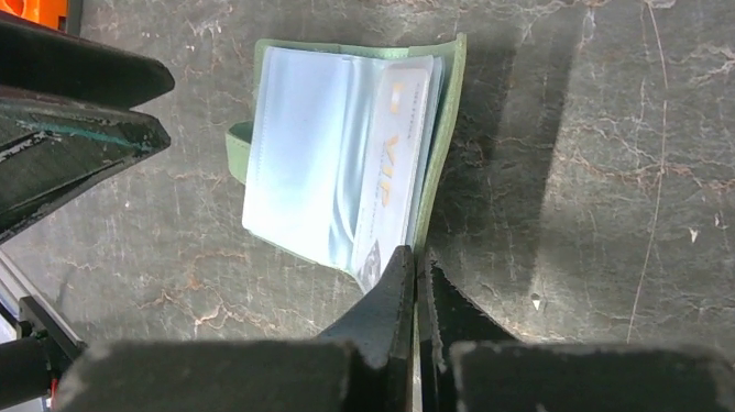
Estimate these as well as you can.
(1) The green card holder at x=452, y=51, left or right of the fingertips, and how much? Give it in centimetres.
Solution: Right: 1.2 cm.
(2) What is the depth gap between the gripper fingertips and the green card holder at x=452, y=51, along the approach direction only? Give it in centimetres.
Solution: 6.3 cm.
